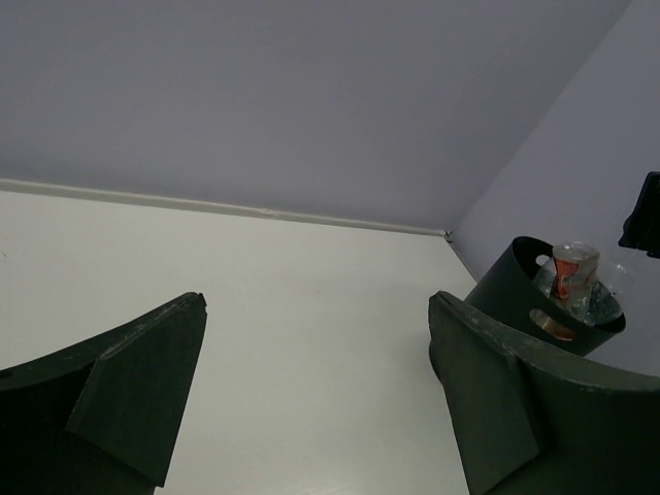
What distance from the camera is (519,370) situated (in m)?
0.079

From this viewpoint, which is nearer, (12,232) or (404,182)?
(12,232)

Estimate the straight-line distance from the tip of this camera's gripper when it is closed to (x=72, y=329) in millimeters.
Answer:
478

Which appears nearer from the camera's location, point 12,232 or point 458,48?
point 12,232

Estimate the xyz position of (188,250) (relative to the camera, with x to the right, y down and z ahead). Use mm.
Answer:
(-241, -6, 671)

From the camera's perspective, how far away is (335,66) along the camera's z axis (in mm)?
683

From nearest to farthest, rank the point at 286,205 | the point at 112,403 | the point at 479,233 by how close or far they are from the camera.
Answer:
the point at 112,403 → the point at 286,205 → the point at 479,233

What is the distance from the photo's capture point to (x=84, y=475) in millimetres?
79

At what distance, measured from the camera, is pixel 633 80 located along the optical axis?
30.55 inches

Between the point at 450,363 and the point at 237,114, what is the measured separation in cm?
65.6

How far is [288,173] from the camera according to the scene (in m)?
0.812

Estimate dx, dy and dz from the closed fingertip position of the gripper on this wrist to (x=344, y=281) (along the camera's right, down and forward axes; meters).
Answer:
(0.029, 0.037, 0.628)

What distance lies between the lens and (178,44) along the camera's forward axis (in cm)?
58.0

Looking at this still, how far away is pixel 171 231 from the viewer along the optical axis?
27.06 inches

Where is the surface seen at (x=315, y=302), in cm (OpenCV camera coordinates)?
(-3.1, 8.6, 70.4)

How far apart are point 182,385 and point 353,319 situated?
0.595m

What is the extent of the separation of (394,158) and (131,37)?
20.92 inches

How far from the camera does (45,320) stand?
0.491m

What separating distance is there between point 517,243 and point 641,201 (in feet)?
0.605

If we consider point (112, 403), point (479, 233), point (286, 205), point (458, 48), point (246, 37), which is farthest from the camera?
point (479, 233)

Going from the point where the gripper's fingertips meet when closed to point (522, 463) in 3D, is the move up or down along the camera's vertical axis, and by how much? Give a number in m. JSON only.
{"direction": "down", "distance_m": 0.025}

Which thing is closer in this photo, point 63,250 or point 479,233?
point 63,250

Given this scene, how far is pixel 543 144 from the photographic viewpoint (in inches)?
36.55

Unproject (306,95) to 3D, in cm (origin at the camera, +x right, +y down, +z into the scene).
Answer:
(-4.6, -27.6, 70.3)

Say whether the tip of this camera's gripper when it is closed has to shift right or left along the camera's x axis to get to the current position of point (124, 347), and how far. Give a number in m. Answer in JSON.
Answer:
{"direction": "left", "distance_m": 0.042}

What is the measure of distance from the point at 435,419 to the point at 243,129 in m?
0.580

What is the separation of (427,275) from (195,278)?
51.0cm
